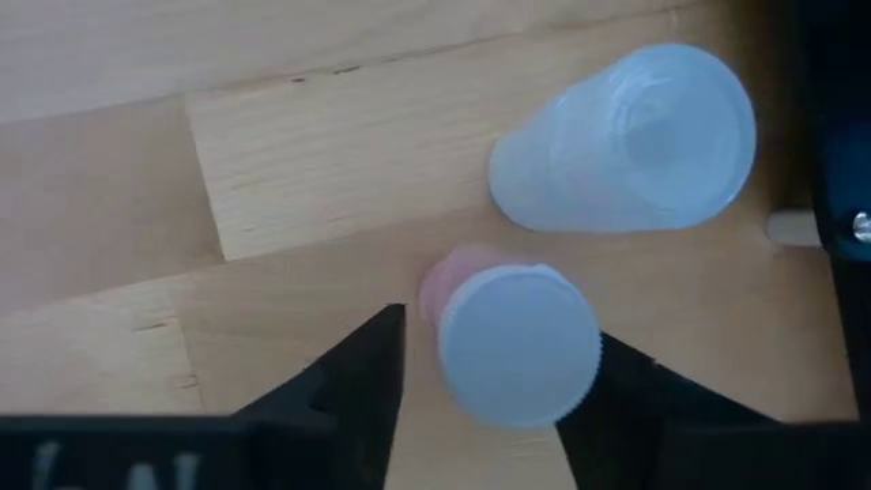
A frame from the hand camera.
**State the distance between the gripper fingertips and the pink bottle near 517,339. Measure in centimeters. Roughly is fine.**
I estimate 4 cm.

